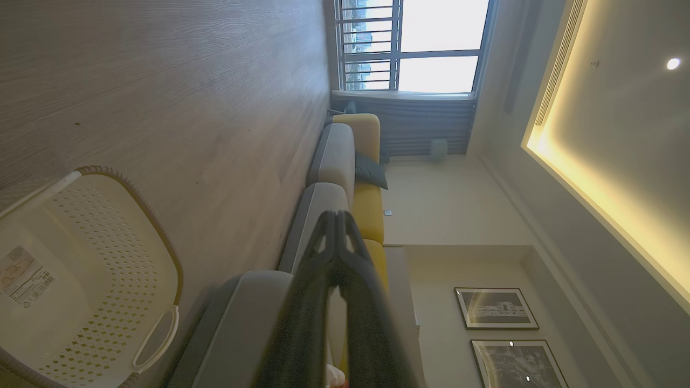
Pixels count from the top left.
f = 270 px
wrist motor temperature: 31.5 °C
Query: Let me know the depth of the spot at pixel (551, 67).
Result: Roughly 2.99 m.
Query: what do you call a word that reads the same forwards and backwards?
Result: It's called a palindrome.
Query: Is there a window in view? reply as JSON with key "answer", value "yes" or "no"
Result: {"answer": "yes"}
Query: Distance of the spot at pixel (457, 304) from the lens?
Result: I'd estimate 2.63 m.
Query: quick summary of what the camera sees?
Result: A living room seen sideways, with a yellow and grey sofa, a white plastic basket on a wood-look floor, framed pictures on the wall and a window, with the dark gripper in front.
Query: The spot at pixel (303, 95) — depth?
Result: 2.16 m.
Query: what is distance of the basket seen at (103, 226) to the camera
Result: About 0.43 m.
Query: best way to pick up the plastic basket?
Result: Grip it by a handle or the rim.
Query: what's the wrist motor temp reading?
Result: 31.5 °C
